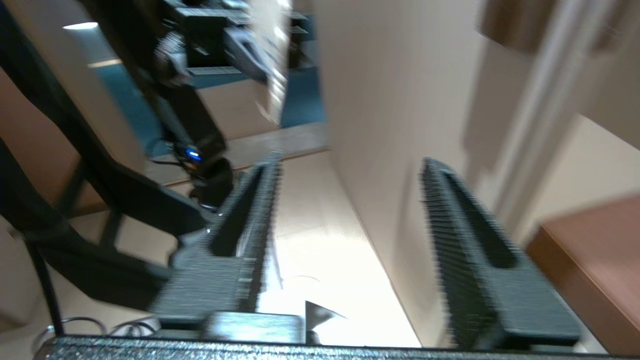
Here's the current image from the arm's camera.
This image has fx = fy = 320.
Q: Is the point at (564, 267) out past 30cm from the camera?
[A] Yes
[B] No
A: A
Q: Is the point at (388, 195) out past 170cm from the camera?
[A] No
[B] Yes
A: A
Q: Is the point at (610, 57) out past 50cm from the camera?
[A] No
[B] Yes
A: A
